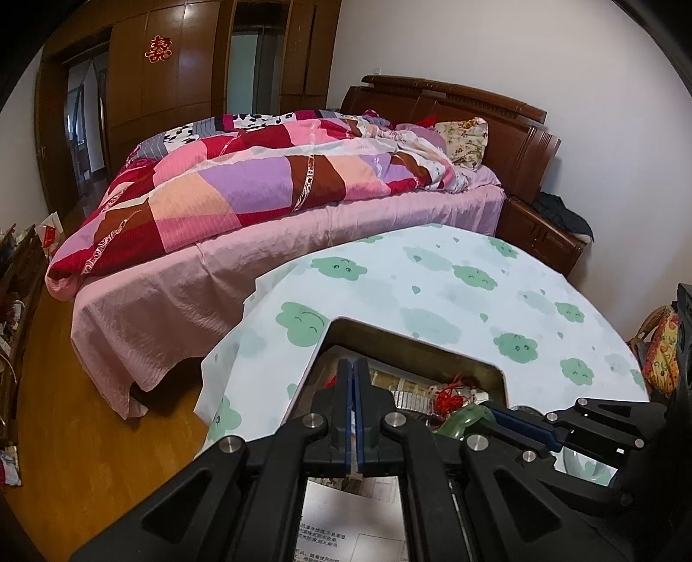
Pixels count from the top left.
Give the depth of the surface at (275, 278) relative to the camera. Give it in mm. 320
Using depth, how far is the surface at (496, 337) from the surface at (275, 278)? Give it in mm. 269
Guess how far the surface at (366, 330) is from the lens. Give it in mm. 197
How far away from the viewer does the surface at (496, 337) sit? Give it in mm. 261
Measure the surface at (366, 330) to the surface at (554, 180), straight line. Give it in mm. 1745
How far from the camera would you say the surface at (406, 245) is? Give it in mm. 361
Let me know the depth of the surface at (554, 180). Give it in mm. 1153
